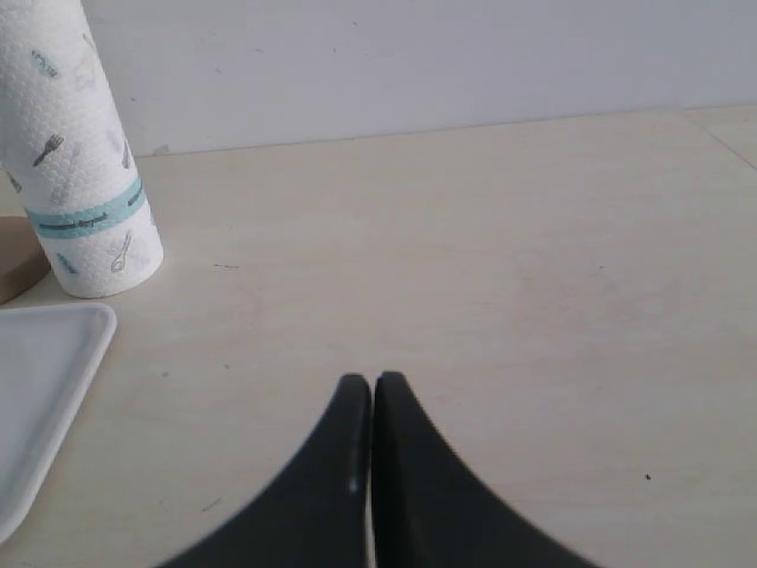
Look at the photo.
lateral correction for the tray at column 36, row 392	Left
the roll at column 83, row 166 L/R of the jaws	Left
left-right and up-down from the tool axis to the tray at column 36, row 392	0.215 metres to the left, 0.139 metres down
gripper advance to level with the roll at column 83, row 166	0.297 metres
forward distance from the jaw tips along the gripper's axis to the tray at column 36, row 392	0.224 metres
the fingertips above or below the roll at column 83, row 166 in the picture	Below
